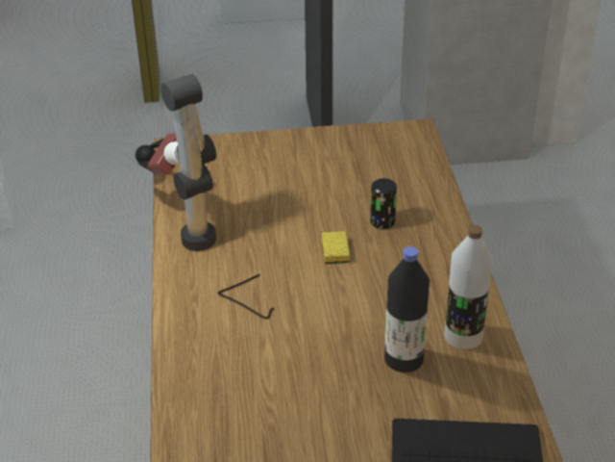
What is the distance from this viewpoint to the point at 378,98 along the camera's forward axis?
450.3 cm

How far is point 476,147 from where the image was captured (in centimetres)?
406.5

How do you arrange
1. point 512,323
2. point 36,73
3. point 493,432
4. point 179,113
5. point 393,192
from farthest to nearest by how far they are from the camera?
1. point 36,73
2. point 512,323
3. point 393,192
4. point 179,113
5. point 493,432

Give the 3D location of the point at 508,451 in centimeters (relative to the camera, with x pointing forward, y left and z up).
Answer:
(212.6, -40.8, -44.7)

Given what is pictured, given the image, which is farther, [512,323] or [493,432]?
[512,323]

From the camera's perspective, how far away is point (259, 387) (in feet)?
7.51

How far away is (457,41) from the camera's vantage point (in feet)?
12.37

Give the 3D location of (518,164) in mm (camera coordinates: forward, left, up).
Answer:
(4103, -826, 262)

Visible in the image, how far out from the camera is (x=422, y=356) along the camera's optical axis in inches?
91.27

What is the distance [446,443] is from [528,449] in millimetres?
165

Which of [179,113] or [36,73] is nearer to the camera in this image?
[179,113]

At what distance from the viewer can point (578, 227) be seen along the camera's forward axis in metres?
3.78

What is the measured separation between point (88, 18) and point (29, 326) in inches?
86.11

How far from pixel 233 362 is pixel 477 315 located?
55.4cm

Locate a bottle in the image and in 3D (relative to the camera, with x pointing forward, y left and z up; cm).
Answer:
[406, 314], at (221.1, -21.0, -17.5)

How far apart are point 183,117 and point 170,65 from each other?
7.799ft

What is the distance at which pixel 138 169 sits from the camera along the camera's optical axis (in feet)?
13.47

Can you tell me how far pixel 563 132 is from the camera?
13.680 ft
